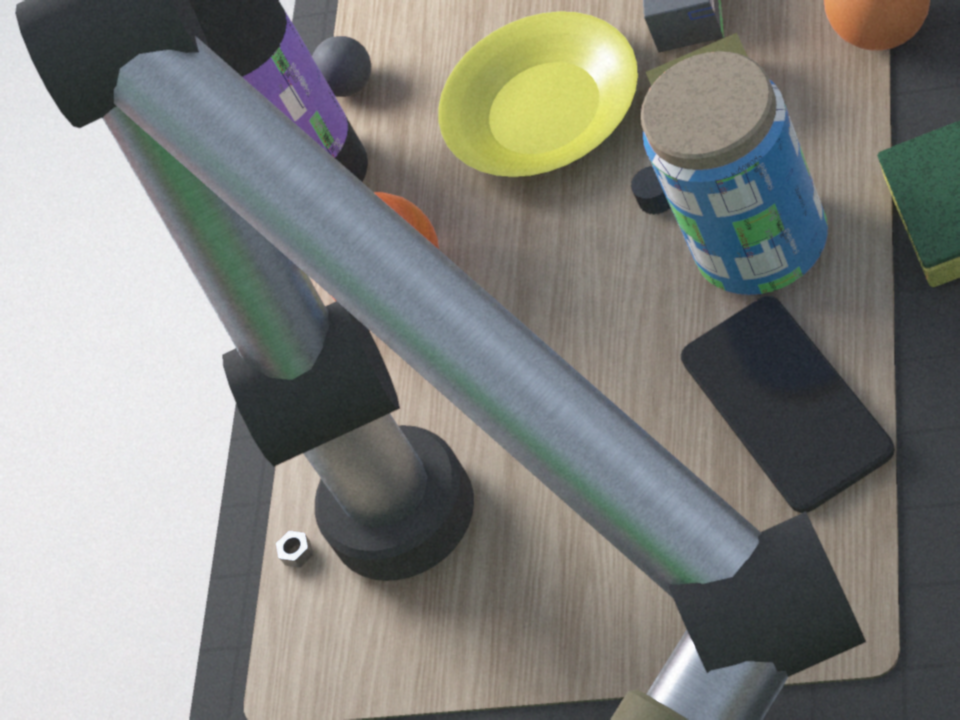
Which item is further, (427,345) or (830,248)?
(830,248)

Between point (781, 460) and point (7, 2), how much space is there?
1801 millimetres

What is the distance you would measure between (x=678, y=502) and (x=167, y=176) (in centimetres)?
32.8

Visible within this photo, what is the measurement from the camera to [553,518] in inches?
63.13

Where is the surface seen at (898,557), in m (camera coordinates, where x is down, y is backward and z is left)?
(0.114, -1.515, -0.241)

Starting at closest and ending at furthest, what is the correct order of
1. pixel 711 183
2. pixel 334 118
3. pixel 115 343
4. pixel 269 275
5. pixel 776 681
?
1. pixel 776 681
2. pixel 269 275
3. pixel 711 183
4. pixel 334 118
5. pixel 115 343

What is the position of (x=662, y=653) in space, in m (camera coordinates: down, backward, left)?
(0.171, -1.527, -0.106)

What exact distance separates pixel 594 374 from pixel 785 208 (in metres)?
0.165

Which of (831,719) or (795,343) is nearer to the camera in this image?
(831,719)

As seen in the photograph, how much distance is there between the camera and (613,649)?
1.539m

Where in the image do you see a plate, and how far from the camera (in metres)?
(537, 94), 1.794 metres

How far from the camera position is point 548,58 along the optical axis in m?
1.806

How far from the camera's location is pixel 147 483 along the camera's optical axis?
2656 mm

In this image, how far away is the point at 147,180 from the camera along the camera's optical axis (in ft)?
4.649

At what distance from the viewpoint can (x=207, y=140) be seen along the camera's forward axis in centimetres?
135.6

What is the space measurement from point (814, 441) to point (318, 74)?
16.82 inches

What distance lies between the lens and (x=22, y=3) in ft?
4.535

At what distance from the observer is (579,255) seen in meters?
1.710

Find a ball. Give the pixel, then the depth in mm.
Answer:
[343, 64], 1823 mm
